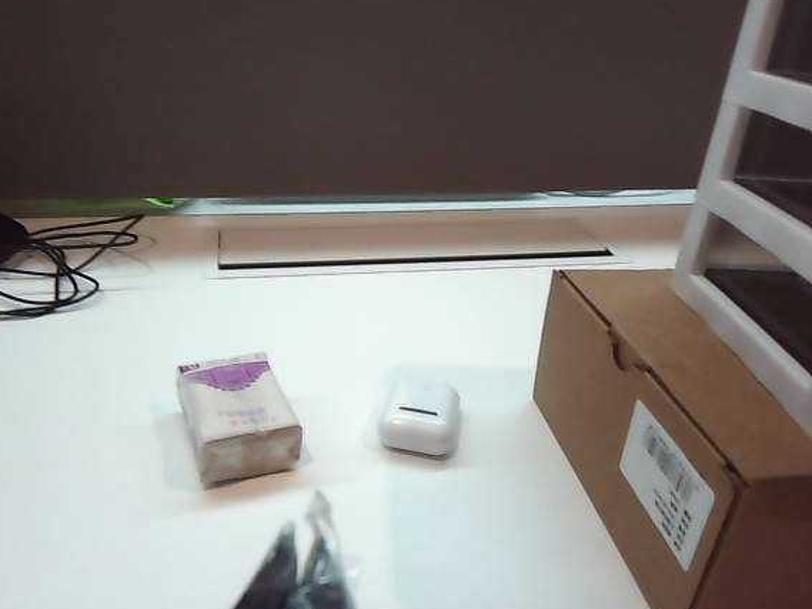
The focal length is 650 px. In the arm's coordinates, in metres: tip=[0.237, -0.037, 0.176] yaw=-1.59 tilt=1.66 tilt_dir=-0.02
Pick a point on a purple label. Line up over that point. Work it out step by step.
Purple label: pixel (237, 417)
Spot straight below the gripper: below the picture
Gap right in the picture ≈ -0.058 m
Gap up in the picture ≈ 0.210 m
Picture right, in the arm's axes = (cos(yaw), sin(yaw)) = (cos(-1.59), sin(-1.59)) = (-0.019, -1.000)
Picture up, in the arm's axes = (-sin(yaw), cos(yaw)) = (1.000, -0.019)
Move = gap right × picture right + gap up × picture up = -0.058 × (-0.019, -1.000) + 0.210 × (1.000, -0.019) = (0.211, 0.054) m
Target = tip + move = (0.237, -0.037) + (0.211, 0.054) = (0.448, 0.017) m
Distance to move = √(0.211² + 0.054²) = 0.218 m
Lined up to begin with (within 0.02 m)? 0.218 ≥ 0.02, so no
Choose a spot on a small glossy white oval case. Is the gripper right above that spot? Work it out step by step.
Small glossy white oval case: pixel (420, 414)
Spot straight below the gripper: below the picture
Gap right in the picture ≈ 0.038 m
Gap up in the picture ≈ 0.224 m
Picture right, in the arm's axes = (cos(yaw), sin(yaw)) = (cos(-1.59), sin(-1.59)) = (-0.019, -1.000)
Picture up, in the arm's axes = (-sin(yaw), cos(yaw)) = (1.000, -0.019)
Move = gap right × picture right + gap up × picture up = 0.038 × (-0.019, -1.000) + 0.224 × (1.000, -0.019) = (0.223, -0.042) m
Target = tip + move = (0.237, -0.037) + (0.223, -0.042) = (0.460, -0.079) m
Distance to move = √(0.223² + (-0.042)²) = 0.227 m
Lined up (within 0.02 m)? 0.227 ≥ 0.02, so no
